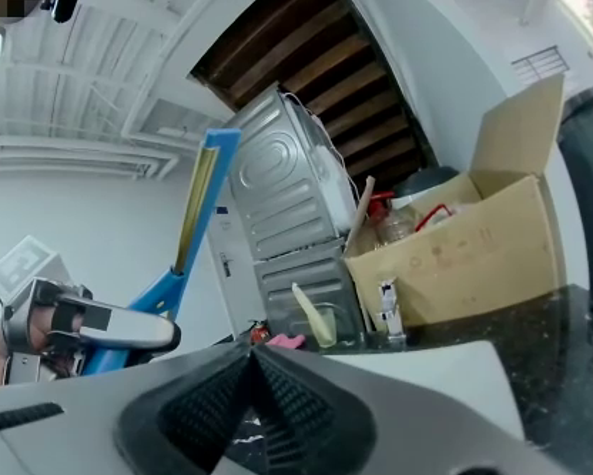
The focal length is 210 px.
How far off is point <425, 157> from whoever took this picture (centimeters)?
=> 213 cm
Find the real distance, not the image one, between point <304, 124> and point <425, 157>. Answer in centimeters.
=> 174 cm
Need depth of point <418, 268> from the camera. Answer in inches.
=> 21 in
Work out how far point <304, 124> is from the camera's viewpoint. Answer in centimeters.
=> 104 cm
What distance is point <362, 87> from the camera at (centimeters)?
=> 157 cm
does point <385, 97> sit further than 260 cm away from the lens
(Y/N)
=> N
